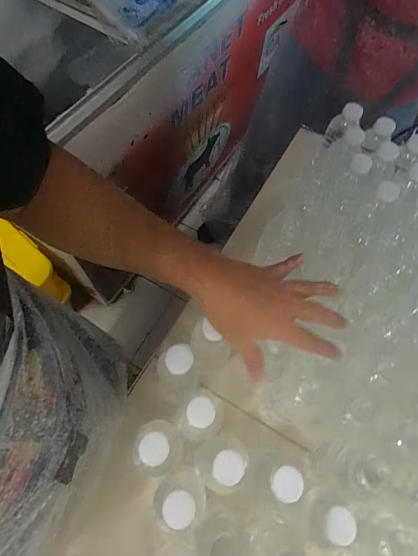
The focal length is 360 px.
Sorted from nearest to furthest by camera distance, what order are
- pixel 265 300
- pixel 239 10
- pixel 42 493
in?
pixel 42 493 < pixel 265 300 < pixel 239 10

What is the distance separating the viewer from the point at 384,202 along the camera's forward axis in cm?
54.0

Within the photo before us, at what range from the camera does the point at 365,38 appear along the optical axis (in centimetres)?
67.2

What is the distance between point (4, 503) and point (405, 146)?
672 mm

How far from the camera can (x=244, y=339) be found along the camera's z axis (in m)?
0.374

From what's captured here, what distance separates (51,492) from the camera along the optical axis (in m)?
0.294

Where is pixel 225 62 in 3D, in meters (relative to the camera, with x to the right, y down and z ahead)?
(0.052, -0.697, 1.088)

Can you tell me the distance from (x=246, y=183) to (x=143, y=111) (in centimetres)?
63.1

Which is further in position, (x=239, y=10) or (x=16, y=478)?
(x=239, y=10)

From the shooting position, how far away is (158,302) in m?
1.552

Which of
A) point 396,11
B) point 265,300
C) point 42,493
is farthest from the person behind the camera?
point 396,11

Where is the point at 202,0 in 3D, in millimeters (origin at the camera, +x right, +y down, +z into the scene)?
(-15, -651, 779)

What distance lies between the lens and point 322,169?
0.559 m

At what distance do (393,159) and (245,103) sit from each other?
902 millimetres

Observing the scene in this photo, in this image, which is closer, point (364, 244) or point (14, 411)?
point (14, 411)

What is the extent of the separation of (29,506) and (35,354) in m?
0.107

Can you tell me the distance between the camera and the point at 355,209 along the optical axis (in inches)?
21.42

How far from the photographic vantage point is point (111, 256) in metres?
0.379

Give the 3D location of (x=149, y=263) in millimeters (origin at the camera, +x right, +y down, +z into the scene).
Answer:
(-61, -16, 367)

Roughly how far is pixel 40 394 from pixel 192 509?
18.9cm

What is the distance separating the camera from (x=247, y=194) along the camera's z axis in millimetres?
1408

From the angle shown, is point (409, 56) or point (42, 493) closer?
point (42, 493)

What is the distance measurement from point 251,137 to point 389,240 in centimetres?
104.3
